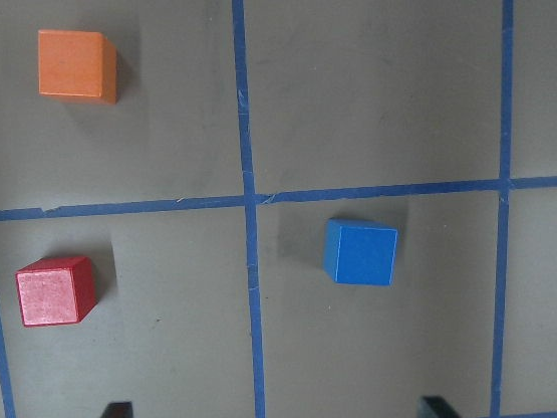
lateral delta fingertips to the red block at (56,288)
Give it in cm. 16.3 cm to the left
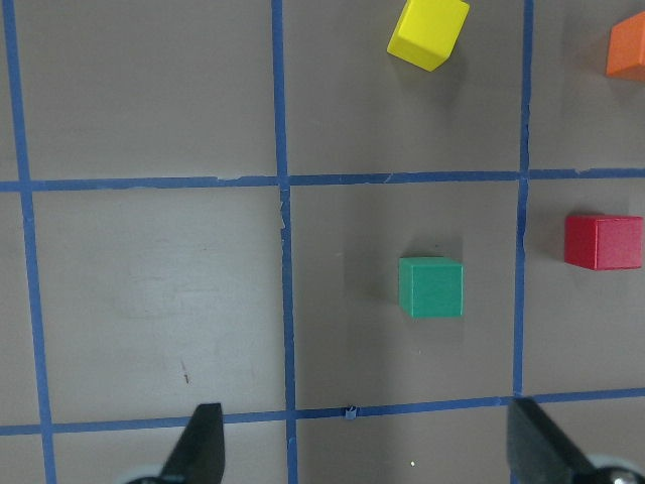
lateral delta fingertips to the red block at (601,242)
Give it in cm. 24.6 cm to the right
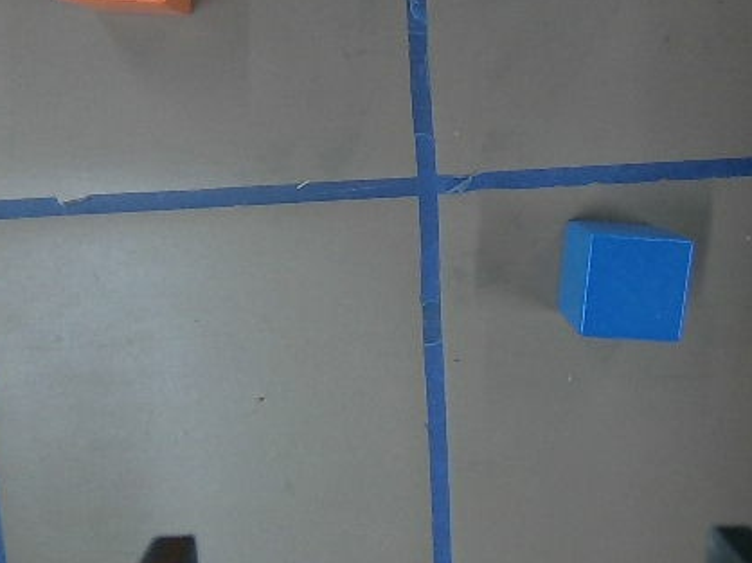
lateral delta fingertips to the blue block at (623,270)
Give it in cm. 9.7 cm to the right
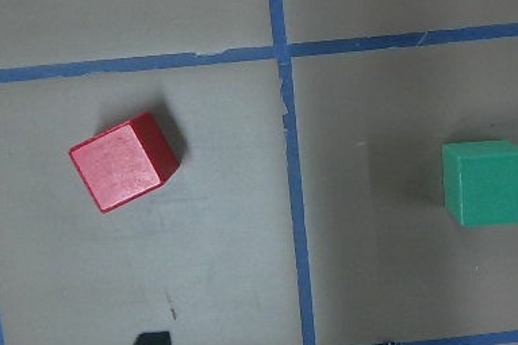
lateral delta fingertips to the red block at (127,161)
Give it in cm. 13.6 cm to the left
